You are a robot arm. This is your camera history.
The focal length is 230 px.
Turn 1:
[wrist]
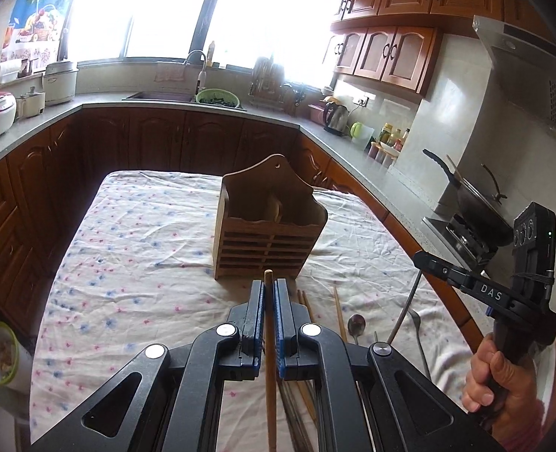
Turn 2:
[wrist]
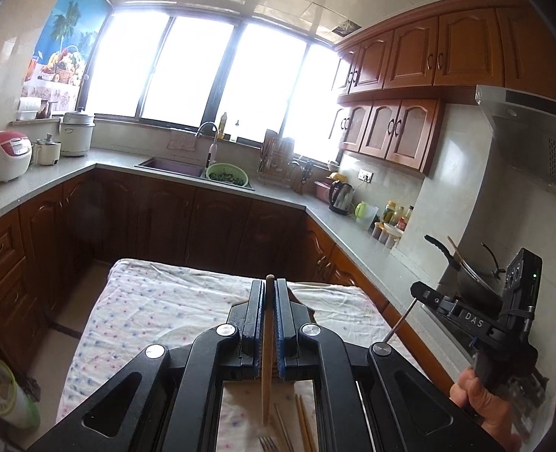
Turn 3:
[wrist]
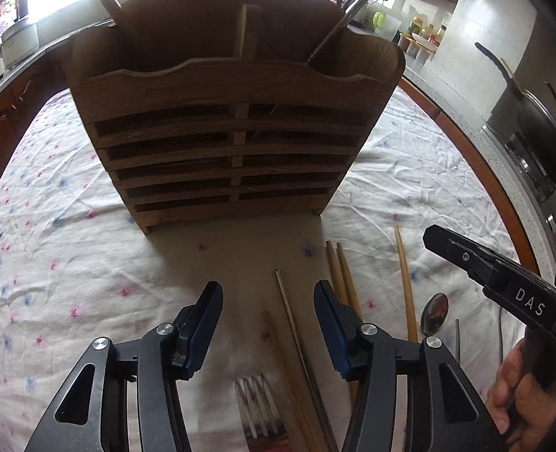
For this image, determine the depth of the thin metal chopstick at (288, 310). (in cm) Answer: roughly 13.9 centimetres
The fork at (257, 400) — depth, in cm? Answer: roughly 10.6 centimetres
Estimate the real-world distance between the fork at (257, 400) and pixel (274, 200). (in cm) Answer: roughly 12.9 centimetres
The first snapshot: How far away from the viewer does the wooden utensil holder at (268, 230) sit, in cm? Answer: roughly 30.6 centimetres
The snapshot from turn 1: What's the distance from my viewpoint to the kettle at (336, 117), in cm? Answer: roughly 147.1 centimetres
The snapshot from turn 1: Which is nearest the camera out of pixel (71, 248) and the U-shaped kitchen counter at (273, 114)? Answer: pixel (71, 248)
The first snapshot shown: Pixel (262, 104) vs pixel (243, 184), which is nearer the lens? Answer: pixel (243, 184)
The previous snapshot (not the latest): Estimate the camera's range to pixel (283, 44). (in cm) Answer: roughly 168.5 centimetres
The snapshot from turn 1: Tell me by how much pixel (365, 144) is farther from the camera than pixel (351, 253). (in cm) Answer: roughly 86.6 centimetres
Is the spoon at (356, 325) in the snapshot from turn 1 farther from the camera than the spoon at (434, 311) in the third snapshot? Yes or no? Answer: yes
